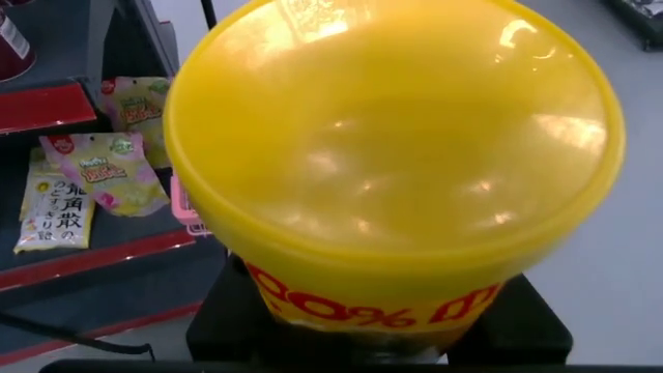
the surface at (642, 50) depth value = 2.09 m
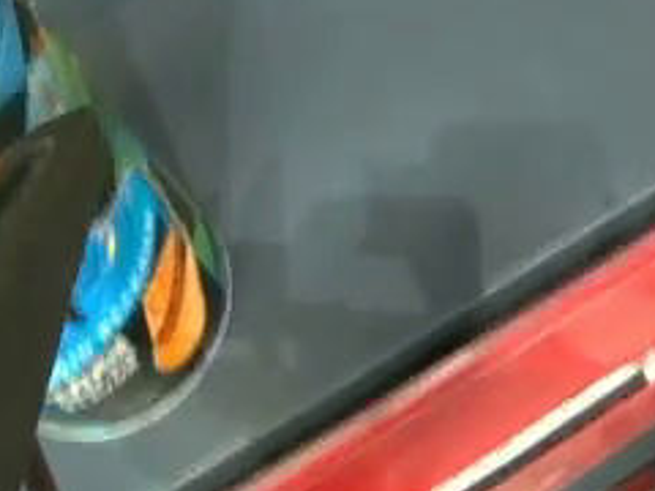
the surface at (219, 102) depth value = 0.25 m
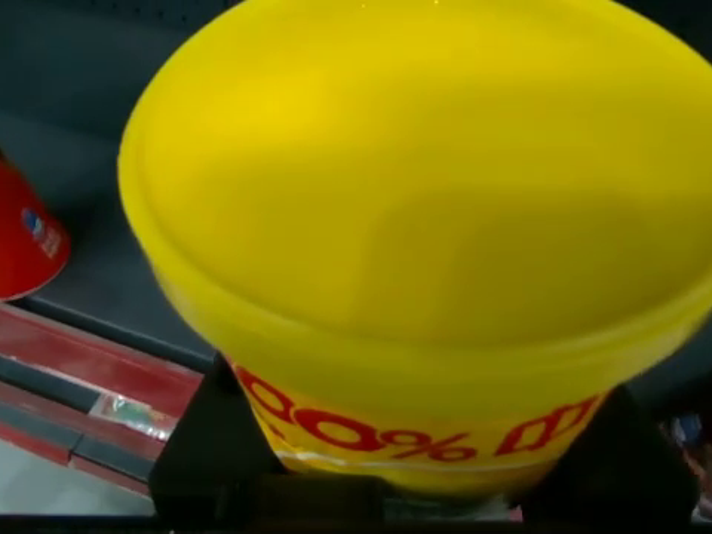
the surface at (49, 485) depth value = 1.04 m
